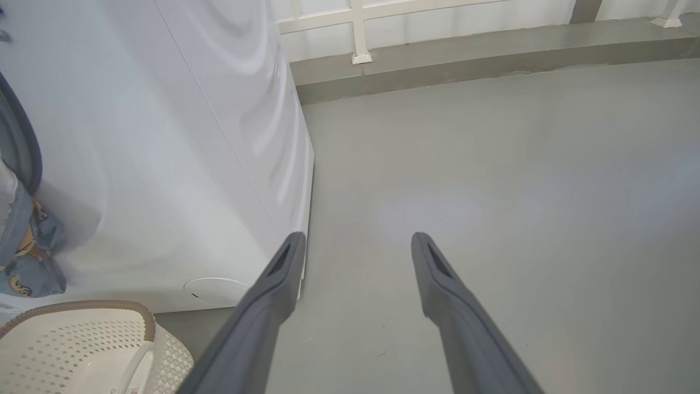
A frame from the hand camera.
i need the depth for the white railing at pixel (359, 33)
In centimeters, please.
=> 86.7 centimeters.
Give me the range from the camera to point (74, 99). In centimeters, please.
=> 18.3 centimeters.
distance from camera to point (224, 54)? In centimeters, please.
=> 28.3 centimeters.
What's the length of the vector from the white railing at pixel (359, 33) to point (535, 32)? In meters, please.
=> 0.710 meters.
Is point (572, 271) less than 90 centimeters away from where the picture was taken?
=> Yes.
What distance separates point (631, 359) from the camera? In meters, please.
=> 0.325 meters.
